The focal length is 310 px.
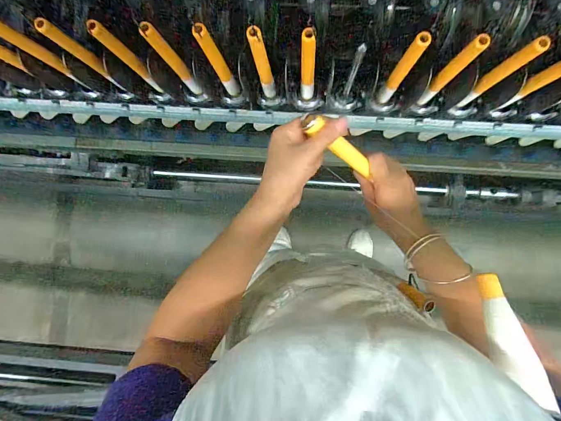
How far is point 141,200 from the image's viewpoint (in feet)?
4.383

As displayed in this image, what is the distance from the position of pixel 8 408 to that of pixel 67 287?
0.468 metres

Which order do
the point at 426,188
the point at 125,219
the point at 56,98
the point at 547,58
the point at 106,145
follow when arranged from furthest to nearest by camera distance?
the point at 125,219, the point at 426,188, the point at 106,145, the point at 56,98, the point at 547,58

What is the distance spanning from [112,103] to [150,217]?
0.872 m

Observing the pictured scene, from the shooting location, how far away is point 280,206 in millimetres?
345

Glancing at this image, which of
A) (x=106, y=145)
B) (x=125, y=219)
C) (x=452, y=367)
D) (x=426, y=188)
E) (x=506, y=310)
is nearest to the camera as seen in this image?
(x=452, y=367)

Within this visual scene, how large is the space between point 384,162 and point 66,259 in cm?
144.4

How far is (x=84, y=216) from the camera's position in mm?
1299

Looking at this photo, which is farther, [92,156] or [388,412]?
[92,156]

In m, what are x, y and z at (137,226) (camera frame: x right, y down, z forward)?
(-0.637, 0.073, 1.401)

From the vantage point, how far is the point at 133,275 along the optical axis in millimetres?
1486

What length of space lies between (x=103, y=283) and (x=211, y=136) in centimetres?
108.3

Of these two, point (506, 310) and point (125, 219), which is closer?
point (506, 310)

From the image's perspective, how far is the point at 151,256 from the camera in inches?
58.42

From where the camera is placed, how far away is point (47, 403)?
1.311 meters

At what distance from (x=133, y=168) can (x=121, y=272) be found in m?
0.562

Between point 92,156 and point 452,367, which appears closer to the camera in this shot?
point 452,367

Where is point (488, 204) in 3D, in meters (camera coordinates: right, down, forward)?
(0.793, -0.022, 1.177)

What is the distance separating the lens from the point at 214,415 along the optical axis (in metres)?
0.197

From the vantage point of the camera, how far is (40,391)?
1333 mm

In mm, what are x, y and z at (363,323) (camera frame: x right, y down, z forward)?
(70, 94, 259)

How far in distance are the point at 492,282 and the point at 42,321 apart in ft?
5.590

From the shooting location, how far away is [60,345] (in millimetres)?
1443
